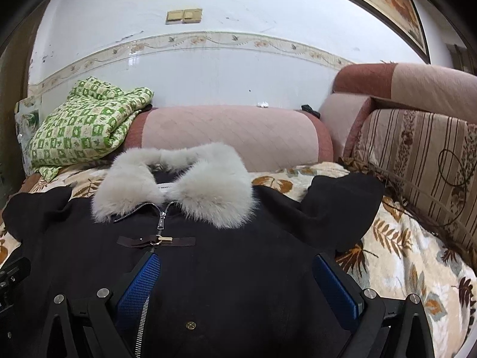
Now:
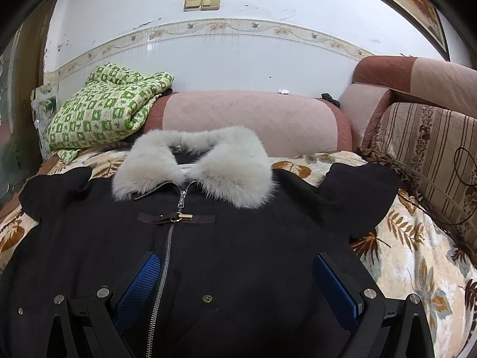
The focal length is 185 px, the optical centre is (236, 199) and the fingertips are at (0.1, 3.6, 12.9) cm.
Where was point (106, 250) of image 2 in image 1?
[87, 274]
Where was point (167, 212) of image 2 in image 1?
[146, 235]
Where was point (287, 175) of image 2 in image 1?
[268, 191]
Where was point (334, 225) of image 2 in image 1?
[319, 240]
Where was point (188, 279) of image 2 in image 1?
[170, 305]
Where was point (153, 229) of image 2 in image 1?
[133, 253]
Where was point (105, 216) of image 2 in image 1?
[85, 239]
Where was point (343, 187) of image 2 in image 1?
[326, 200]
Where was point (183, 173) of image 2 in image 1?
[162, 193]
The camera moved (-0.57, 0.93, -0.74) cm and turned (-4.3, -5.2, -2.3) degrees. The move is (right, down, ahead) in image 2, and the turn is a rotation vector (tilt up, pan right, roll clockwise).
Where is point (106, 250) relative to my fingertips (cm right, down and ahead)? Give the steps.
In image 1: (87, 274)
Lens distortion: too large to triangulate
Depth: about 20.0 cm
Right of the camera: about -17.9 cm
Down from the camera: about 7.0 cm
Offset = (right, down, depth) - fingertips = (-17.9, 7.0, 20.0) - (0.1, 3.6, 12.9) = (-18.0, 3.4, 7.1) cm
If I closed now, would that point be between the fingertips? no
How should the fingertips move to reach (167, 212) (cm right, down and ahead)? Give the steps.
In image 1: (146, 235)
Lens distortion: too large to triangulate
Depth: about 28.8 cm
Right of the camera: about -11.3 cm
Down from the camera: about 2.2 cm
Offset = (right, down, depth) - fingertips = (-11.3, 2.2, 28.8) - (0.1, 3.6, 12.9) = (-11.4, -1.4, 15.9) cm
If I closed now, would that point be between the fingertips? no
